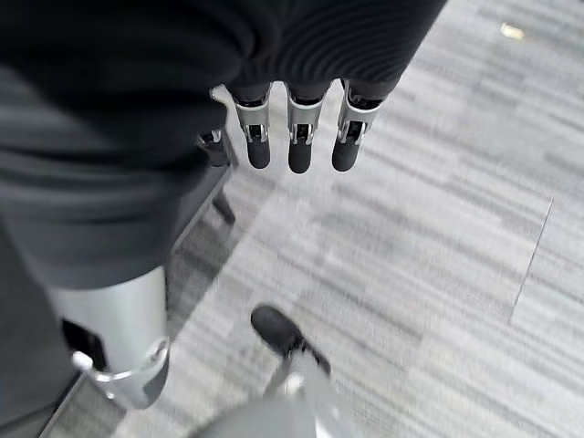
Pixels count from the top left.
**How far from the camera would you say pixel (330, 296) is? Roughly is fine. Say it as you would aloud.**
Six hundred two millimetres.

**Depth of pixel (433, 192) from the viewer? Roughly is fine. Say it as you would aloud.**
Six hundred fifty millimetres.

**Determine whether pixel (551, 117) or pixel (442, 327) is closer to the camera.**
Pixel (442, 327).

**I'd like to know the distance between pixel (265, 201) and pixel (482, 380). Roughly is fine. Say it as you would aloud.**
Five hundred sixty millimetres.

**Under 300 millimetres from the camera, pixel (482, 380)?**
No.

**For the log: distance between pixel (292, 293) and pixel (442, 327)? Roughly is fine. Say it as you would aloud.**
Three hundred three millimetres.

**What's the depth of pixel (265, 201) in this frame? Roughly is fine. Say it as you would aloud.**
Six hundred seventy millimetres.

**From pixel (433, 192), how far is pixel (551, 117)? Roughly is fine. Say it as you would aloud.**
Three hundred sixty-three millimetres.

